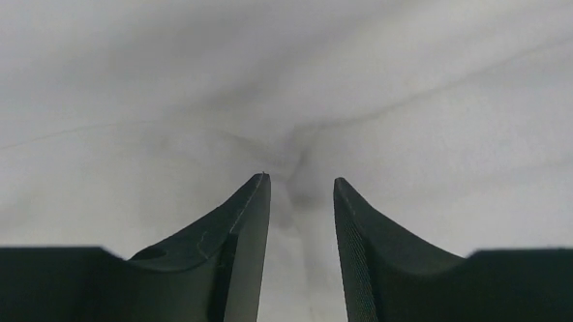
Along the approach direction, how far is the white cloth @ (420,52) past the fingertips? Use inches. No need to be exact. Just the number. 2
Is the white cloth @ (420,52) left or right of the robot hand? right
